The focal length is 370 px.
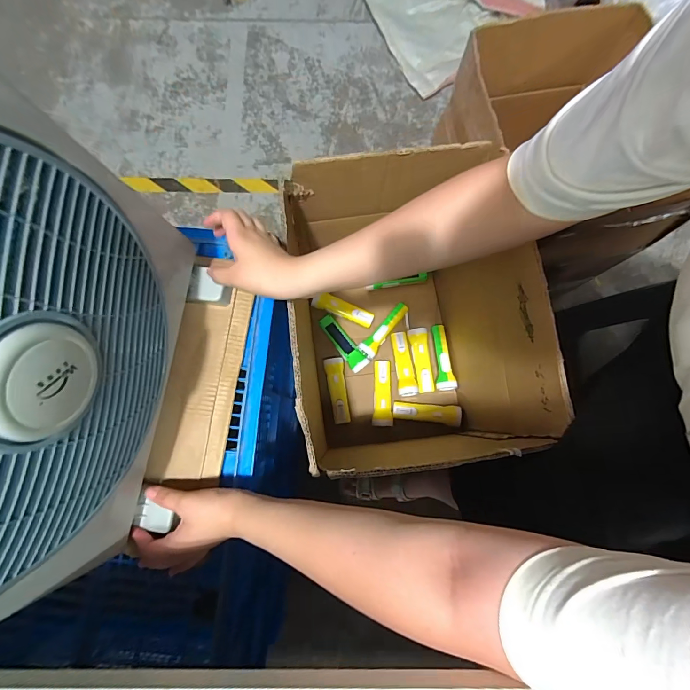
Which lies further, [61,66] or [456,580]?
[61,66]

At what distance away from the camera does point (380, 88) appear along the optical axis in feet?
3.843

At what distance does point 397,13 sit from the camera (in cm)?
120.9

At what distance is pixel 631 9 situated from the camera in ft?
2.223

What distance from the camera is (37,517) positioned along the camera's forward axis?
285 mm

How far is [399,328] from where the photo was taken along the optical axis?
0.982 metres

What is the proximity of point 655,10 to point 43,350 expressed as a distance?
143.6 centimetres

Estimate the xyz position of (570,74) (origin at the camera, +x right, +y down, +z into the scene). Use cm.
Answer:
(47.8, -57.3, 78.8)

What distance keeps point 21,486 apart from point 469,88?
34.65 inches

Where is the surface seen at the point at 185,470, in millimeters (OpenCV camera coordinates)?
(-203, 160, 474)

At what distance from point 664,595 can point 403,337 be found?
0.803 meters

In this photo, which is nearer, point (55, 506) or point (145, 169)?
point (55, 506)

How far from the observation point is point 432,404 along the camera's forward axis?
0.950 metres

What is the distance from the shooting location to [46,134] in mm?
264

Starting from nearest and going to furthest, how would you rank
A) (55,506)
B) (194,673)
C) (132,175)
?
1. (194,673)
2. (55,506)
3. (132,175)

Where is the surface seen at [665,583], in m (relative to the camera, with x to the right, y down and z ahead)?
(0.158, 0.117, 0.183)

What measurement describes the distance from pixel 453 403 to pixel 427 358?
0.132m

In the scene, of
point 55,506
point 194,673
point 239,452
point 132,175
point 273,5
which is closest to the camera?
point 194,673

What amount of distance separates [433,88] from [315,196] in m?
0.824

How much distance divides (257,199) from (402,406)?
0.723 metres

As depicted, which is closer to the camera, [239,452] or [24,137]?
[24,137]

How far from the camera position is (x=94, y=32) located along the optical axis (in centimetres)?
120.8

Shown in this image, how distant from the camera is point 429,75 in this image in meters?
1.159
